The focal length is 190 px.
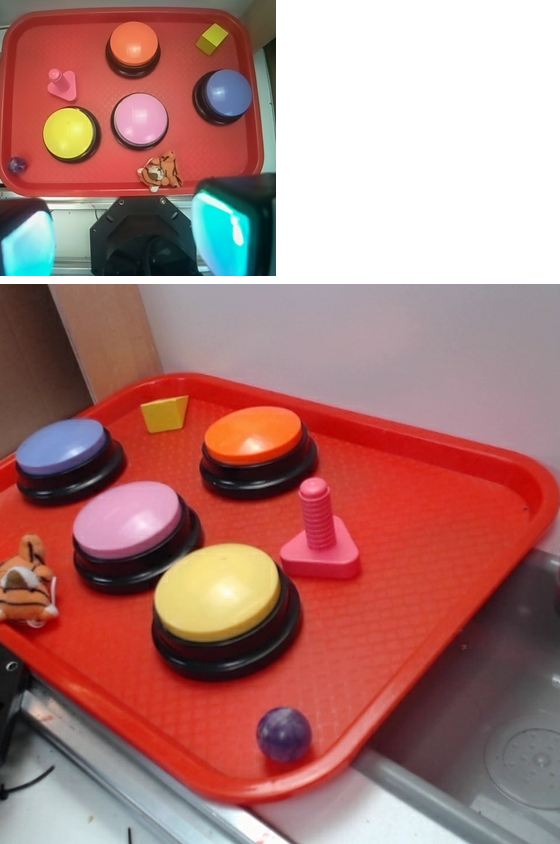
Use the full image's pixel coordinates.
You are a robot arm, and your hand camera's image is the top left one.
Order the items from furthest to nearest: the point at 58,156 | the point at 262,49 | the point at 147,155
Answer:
the point at 262,49, the point at 147,155, the point at 58,156

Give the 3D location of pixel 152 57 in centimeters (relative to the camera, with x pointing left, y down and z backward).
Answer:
(-2.1, -12.0, -28.1)

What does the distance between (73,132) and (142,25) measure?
19.1cm

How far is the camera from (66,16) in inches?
11.64

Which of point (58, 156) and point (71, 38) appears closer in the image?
point (58, 156)

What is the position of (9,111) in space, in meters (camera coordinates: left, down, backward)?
(0.200, -0.041, -0.279)

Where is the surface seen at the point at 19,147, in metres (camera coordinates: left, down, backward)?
(0.184, 0.015, -0.278)

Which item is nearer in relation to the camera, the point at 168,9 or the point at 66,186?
the point at 66,186

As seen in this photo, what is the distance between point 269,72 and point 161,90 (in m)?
0.205

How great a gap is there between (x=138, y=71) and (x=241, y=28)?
0.651 ft

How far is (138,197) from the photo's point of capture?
266 millimetres

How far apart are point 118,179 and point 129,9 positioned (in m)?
0.283

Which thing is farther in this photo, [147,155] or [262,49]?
[262,49]

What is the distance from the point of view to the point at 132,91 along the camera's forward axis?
303mm

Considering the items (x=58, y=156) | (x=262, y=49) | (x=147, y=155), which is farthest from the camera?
(x=262, y=49)

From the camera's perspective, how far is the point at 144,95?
27.0 cm

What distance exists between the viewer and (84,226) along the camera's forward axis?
0.907 ft

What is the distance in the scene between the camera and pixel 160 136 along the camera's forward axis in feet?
0.902

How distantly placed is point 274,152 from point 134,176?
0.802 feet

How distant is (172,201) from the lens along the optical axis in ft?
0.939

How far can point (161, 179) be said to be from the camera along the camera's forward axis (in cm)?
26.3

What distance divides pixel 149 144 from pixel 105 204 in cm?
11.3

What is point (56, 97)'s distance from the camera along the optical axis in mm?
292
